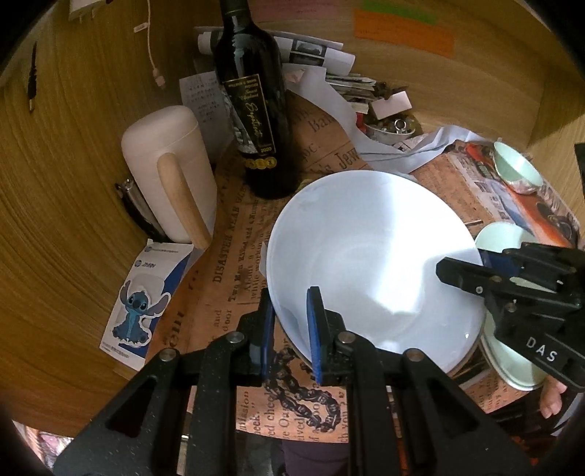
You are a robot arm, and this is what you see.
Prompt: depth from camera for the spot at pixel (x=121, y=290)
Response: ~17.8 cm

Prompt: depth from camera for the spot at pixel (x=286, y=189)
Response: ~28.2 cm

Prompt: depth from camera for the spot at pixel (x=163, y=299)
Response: ~17.2 cm

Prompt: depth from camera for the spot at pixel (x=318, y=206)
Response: ~15.1 cm

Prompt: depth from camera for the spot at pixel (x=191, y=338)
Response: ~17.0 cm

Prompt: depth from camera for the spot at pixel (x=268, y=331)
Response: ~8.4 cm

